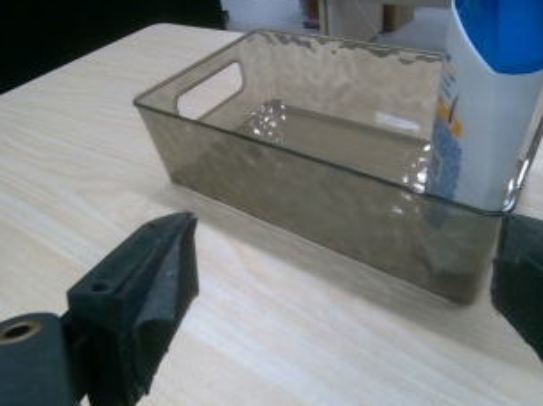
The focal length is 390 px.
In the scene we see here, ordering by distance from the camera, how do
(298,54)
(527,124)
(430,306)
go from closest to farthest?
(527,124)
(430,306)
(298,54)

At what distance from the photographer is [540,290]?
0.08 m

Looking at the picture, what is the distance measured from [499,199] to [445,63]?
0.214 feet

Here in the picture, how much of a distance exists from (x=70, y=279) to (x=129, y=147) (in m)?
0.16

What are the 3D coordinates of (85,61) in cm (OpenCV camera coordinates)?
(-26.8, -20.5, 58.8)

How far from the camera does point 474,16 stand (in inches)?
5.38

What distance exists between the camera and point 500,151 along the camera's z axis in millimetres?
149

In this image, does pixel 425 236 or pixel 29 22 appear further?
pixel 29 22

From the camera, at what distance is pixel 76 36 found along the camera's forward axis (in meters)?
1.22

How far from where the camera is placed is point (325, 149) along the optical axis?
34.5 centimetres

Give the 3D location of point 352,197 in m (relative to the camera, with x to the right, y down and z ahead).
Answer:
(0.044, -0.003, 0.209)

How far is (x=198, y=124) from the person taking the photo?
255 mm

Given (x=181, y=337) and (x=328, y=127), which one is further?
(x=328, y=127)

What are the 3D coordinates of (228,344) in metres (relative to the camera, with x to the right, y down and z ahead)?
(-0.024, 0.081, 0.224)

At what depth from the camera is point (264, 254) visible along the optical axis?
267 mm

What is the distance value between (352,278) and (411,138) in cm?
16.1

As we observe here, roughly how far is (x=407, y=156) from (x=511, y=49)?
0.19 meters

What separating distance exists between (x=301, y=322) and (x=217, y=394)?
59 millimetres

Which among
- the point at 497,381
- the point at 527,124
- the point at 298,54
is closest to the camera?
the point at 527,124

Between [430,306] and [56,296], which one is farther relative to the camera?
[56,296]

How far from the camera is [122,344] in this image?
68mm

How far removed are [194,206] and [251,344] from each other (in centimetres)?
13.1

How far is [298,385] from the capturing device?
20.0 centimetres
